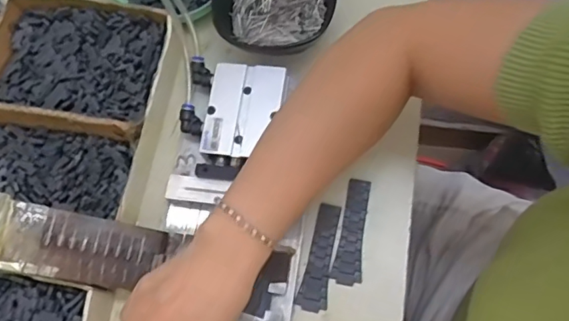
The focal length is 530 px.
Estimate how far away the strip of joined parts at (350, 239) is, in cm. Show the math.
Edges: (355, 179), (345, 285)
Physical span ≈ 8.7 cm
Span in pixels = √((355 − 345)² + (285 − 179)²) = 106 px
Depth = focal length × physical span ÷ span in pixels = 530 × 8.7 ÷ 106 = 43.5 cm
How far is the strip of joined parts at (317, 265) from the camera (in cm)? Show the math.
Edges: (335, 205), (308, 311)
Physical span ≈ 8.9 cm
Span in pixels = √((335 − 308)² + (311 − 205)²) = 109 px
Depth = focal length × physical span ÷ span in pixels = 530 × 8.9 ÷ 109 = 43.3 cm
